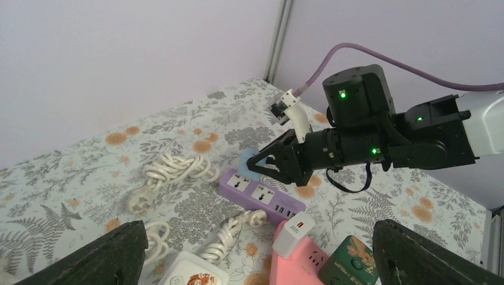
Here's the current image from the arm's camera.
Q1. Suppose a haze effect is added that grows stronger toward the top of the picture; which of the white charger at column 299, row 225 or the light blue plug looks hazier?
A1. the light blue plug

Q2. If you spun the picture half a turn, which of the white charger or the light blue plug would sit lower in the frame?
A2. the light blue plug

